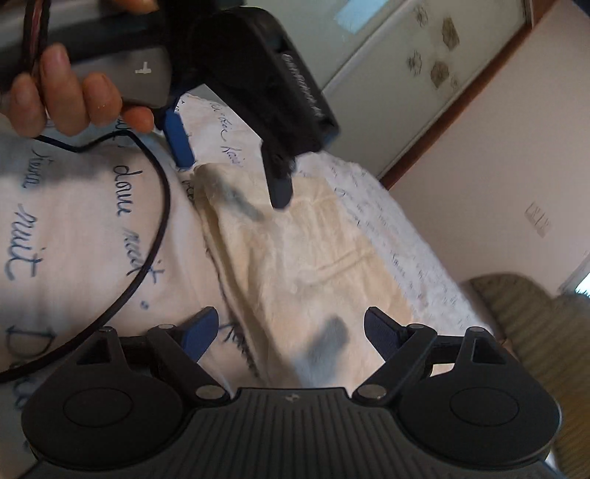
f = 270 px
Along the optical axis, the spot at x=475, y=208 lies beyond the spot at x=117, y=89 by 116cm.
